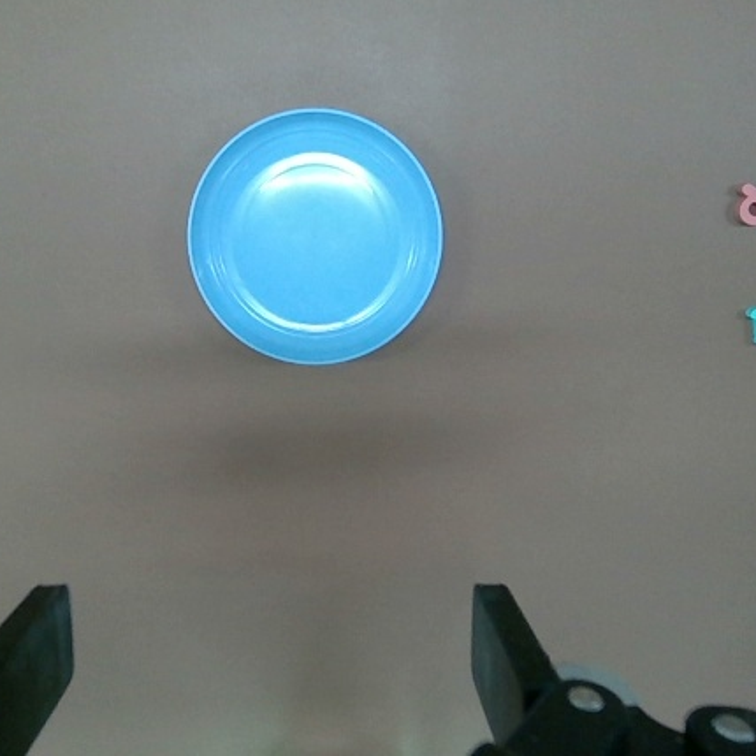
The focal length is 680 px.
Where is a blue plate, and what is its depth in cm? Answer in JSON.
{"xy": [315, 236], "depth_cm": 54.1}
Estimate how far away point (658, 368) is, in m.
0.569
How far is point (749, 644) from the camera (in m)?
0.620
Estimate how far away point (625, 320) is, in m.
0.561
